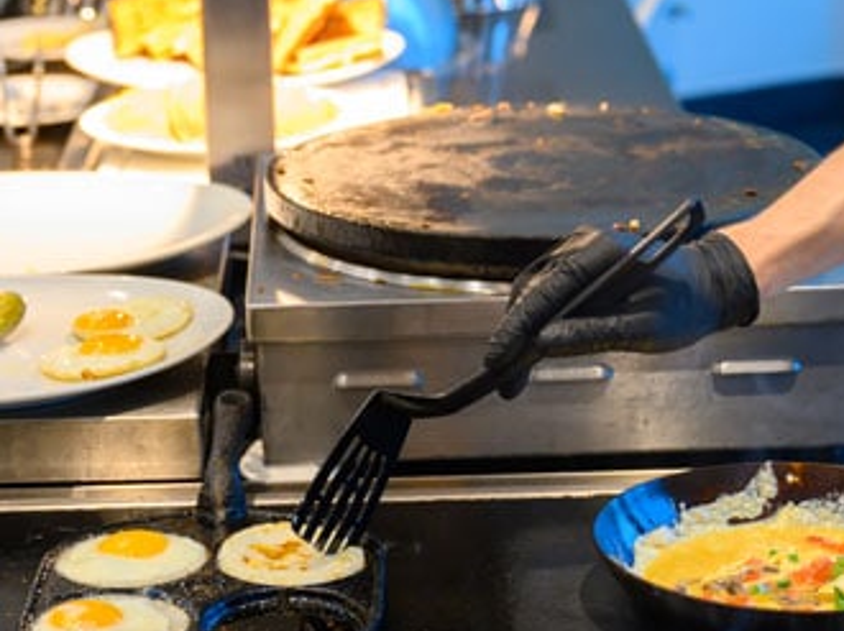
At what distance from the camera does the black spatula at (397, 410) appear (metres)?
1.966 m
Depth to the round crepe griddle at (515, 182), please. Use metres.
2.303 m
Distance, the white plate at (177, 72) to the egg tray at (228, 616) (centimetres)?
115.2 cm
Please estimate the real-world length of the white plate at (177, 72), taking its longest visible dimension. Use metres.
0.311 m
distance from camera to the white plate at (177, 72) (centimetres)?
300.0 cm
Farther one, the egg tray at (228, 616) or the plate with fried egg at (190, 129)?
the plate with fried egg
